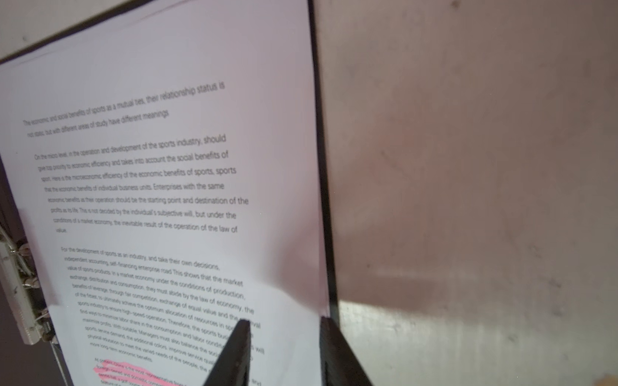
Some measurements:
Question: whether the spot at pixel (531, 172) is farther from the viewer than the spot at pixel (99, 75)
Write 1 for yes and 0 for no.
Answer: 0

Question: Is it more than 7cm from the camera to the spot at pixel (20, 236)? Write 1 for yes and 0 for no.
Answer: 1

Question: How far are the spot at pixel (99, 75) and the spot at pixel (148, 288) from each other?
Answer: Measured point to point, the spot at pixel (99, 75) and the spot at pixel (148, 288) are 11.1cm apart.

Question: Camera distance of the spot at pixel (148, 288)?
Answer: The spot at pixel (148, 288) appears at a camera distance of 14.0cm.

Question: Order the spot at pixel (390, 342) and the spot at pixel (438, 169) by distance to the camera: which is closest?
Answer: Of the spot at pixel (390, 342) and the spot at pixel (438, 169), nearest the camera position is the spot at pixel (438, 169).

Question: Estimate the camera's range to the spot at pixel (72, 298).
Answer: Looking through the camera, the spot at pixel (72, 298) is about 16.7cm away.

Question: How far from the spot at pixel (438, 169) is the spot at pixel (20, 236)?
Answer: A string stretched from the spot at pixel (20, 236) to the spot at pixel (438, 169) would measure 27.3cm.

